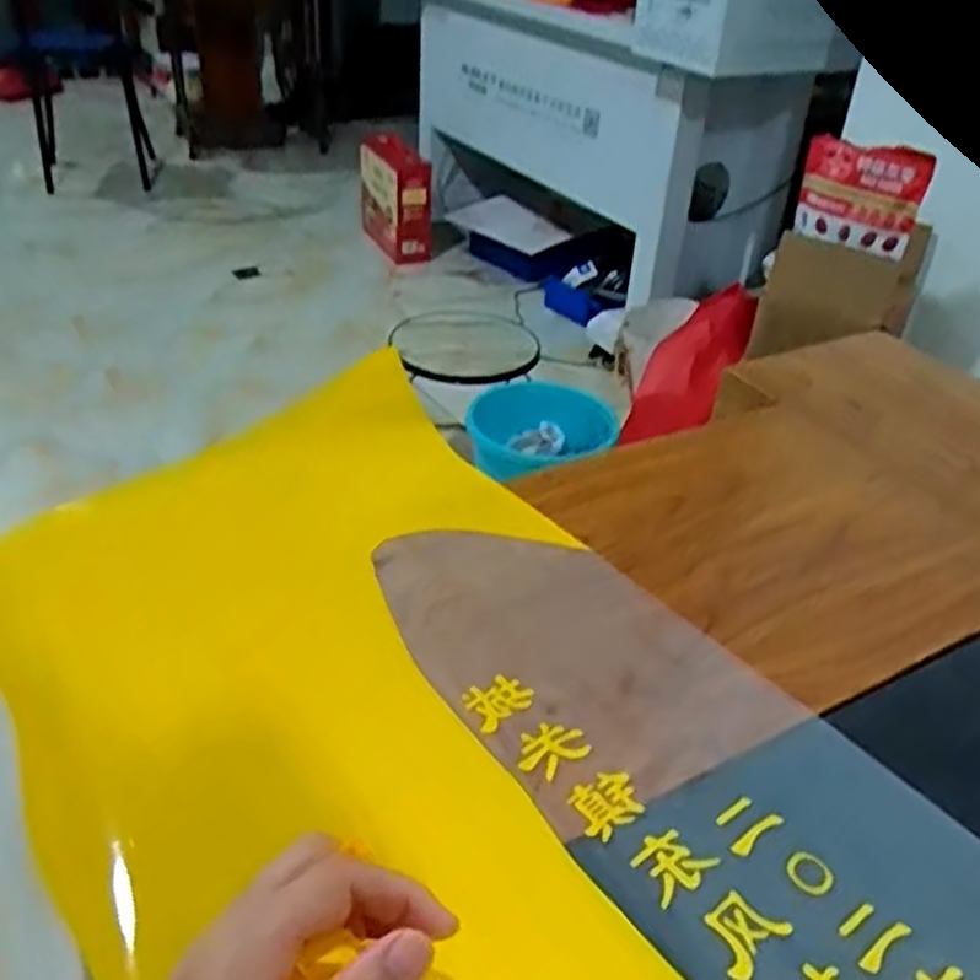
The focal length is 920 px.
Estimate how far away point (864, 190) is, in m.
1.412
